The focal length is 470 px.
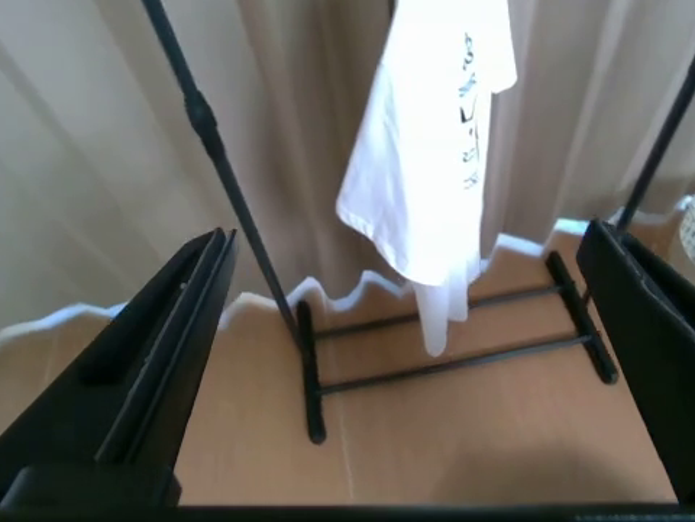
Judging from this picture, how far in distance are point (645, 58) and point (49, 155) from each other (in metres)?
1.203

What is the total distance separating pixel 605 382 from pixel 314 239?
817 mm

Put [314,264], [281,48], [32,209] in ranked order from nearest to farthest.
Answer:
[281,48] < [32,209] < [314,264]

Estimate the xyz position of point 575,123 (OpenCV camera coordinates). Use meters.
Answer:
(0.509, -0.305, 1.015)

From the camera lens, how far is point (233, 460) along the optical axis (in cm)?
119.6

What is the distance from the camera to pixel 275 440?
1212 mm

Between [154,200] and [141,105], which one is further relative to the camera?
[154,200]

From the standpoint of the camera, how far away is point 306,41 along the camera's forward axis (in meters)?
0.836

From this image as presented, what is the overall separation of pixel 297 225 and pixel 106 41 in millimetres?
570

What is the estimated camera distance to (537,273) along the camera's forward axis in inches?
53.84

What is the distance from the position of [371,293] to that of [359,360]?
212 mm

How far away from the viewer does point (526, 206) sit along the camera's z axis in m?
1.280

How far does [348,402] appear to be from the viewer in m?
1.239

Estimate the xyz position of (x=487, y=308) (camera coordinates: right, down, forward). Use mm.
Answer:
(403, 135, 1325)

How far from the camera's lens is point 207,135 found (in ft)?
2.119

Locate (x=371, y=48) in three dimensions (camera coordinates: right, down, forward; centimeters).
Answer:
(4.4, -37.8, 83.5)

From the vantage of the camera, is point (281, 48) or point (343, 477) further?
point (343, 477)

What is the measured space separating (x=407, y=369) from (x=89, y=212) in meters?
0.856

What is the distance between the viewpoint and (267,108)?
0.914m

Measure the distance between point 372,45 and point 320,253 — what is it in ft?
1.795

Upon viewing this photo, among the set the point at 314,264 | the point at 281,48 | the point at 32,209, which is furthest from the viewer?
the point at 314,264

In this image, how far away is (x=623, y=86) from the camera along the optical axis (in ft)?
3.199
